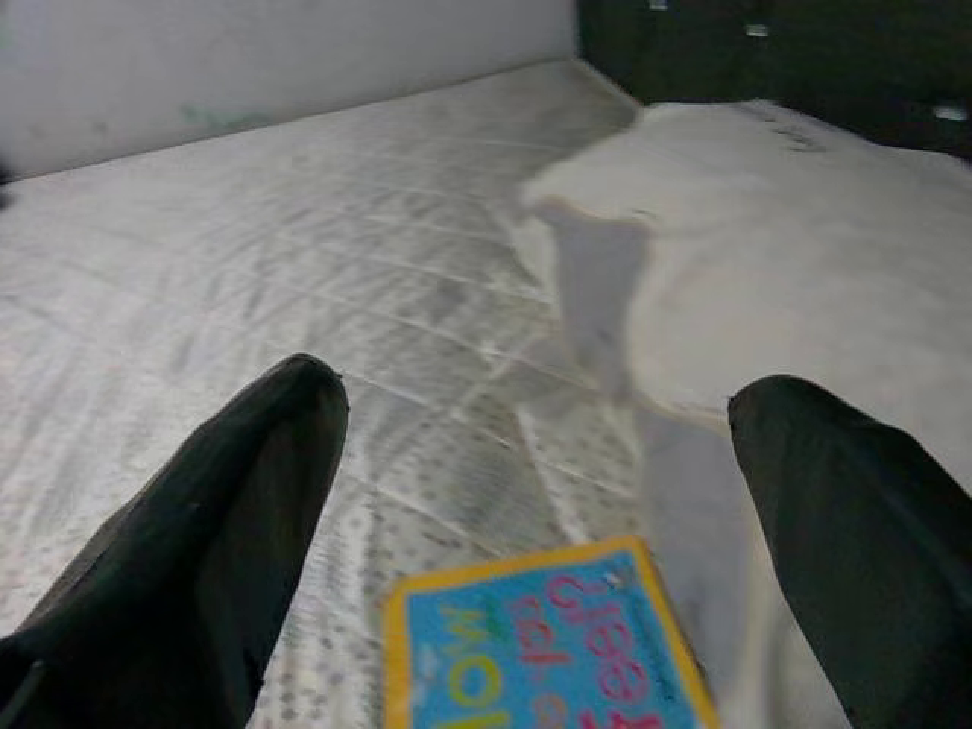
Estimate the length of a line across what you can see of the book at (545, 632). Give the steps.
True span: about 19.1 cm
Edges: (385, 632), (681, 632)
Span in pixels = 681 - 385 = 296 px
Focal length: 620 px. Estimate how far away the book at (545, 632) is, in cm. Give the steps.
Distance from the camera = focal length * true span / span in pixels = 620 * 19.1 / 296 = 40.0 cm
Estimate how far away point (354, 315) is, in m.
0.710
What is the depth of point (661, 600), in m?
0.405
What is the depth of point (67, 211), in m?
1.120
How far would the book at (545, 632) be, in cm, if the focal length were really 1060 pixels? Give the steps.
Distance from the camera = focal length * true span / span in pixels = 1060 * 19.1 / 296 = 68.4 cm
